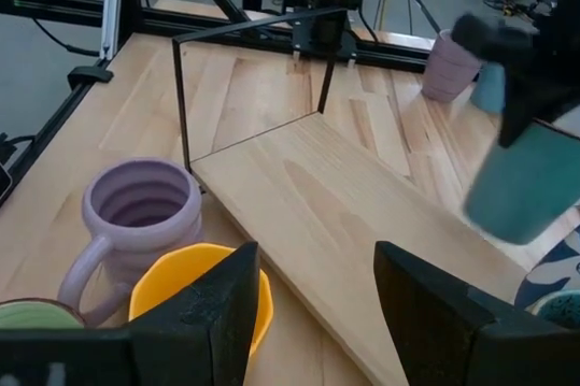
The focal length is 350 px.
Please report the left/right offset of the teal mug near column 538, row 175 from the gripper.
Right 8.5 inches.
how far do the fingers have to go forward to get to the teal mug near column 538, row 175
8.0 inches.
